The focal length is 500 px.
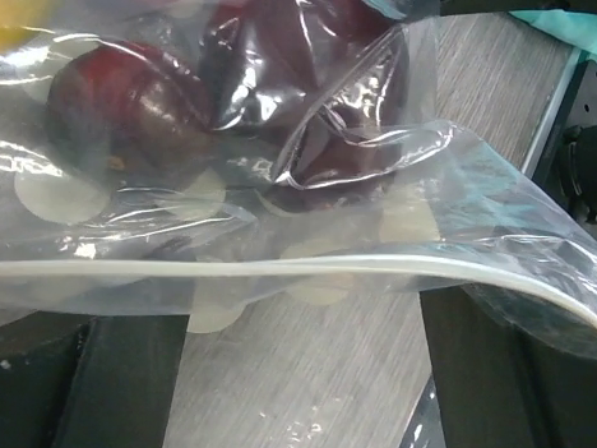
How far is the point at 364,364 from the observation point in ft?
0.745

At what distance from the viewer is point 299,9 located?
0.511ft

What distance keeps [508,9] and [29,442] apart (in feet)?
0.580

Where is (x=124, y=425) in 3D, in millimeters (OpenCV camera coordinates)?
(-33, 38, 98)

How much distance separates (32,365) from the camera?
0.215 ft

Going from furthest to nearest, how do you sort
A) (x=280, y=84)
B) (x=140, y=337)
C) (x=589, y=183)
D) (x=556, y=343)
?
(x=589, y=183) → (x=280, y=84) → (x=140, y=337) → (x=556, y=343)

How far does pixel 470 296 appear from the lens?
102 millimetres

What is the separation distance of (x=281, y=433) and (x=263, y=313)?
0.047m

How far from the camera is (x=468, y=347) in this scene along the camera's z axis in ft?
0.338

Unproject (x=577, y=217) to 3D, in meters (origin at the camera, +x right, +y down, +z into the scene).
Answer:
(0.182, -0.004, 0.320)

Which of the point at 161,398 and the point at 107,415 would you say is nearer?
the point at 107,415

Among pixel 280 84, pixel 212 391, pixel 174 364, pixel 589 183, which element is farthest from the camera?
pixel 589 183

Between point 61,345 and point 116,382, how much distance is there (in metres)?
0.022

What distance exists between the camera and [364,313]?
9.08 inches

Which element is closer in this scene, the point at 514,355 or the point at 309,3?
the point at 514,355

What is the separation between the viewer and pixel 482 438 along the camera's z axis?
0.096 metres

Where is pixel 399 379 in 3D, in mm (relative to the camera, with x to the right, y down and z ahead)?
(48, 72, 237)

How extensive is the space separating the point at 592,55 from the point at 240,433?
392 millimetres

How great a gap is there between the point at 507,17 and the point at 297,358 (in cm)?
27.2

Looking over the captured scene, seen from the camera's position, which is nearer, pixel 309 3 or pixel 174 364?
pixel 174 364

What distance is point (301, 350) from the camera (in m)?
0.210

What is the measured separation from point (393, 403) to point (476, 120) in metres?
0.170

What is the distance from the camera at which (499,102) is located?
1.020 ft
